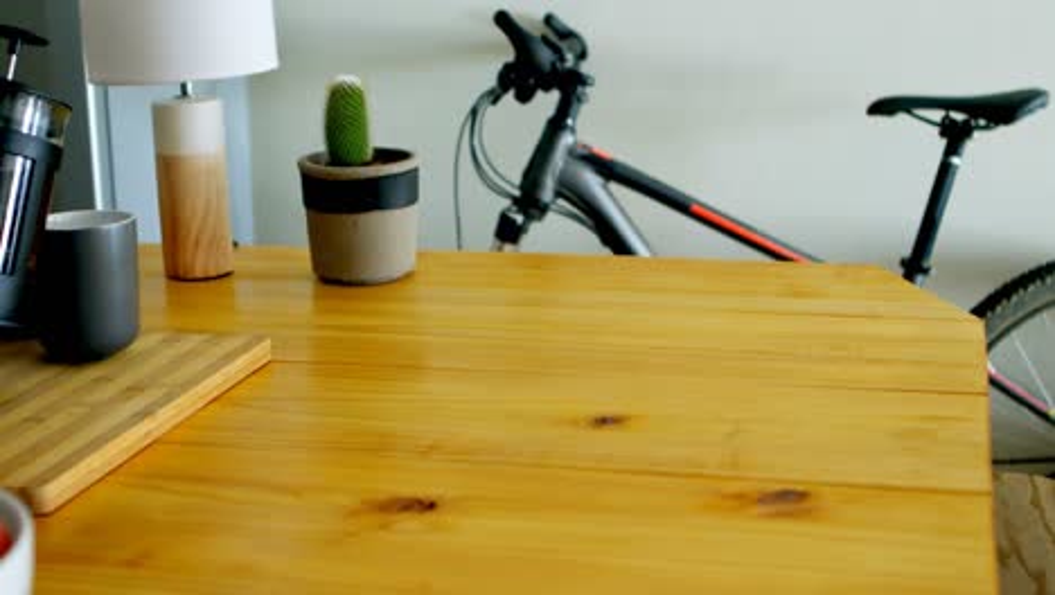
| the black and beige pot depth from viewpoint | 6 ft |
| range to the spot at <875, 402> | 5 ft |
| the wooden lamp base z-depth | 6 ft |
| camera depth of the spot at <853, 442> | 5 ft |
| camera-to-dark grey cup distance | 5 ft |
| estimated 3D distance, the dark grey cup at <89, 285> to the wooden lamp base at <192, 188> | 1 ft |
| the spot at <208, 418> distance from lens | 5 ft |
